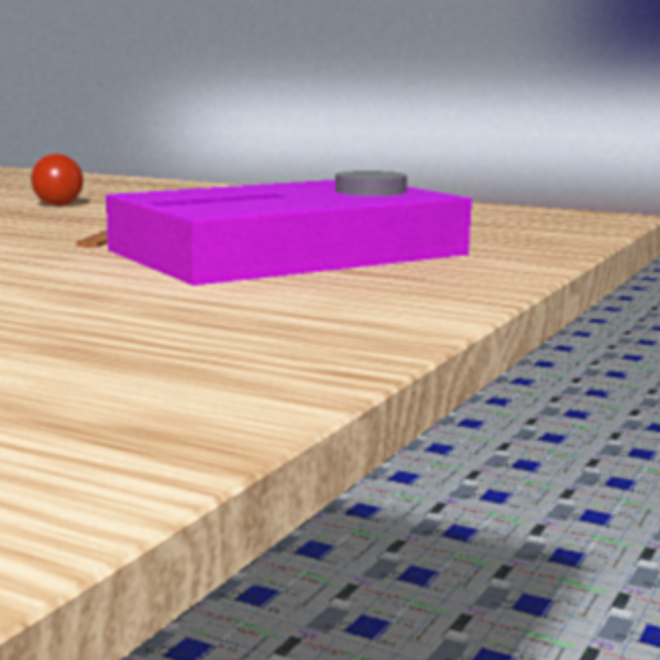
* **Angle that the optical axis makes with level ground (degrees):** 14
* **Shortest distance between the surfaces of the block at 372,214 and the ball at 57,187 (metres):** 0.192
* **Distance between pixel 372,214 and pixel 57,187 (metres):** 0.330
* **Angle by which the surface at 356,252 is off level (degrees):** 90
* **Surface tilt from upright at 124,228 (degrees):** 0
